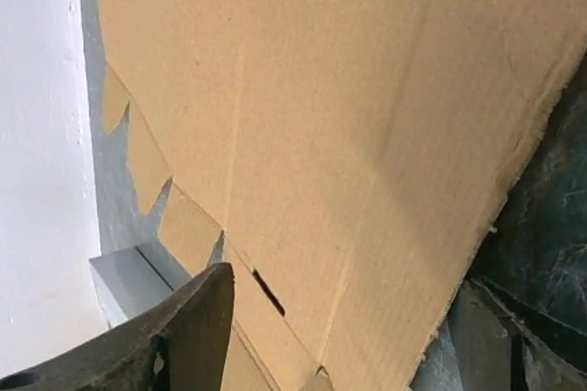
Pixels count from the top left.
The approach depth from the fingertips to the cardboard at pixel (342, 59) is about 60 millimetres.
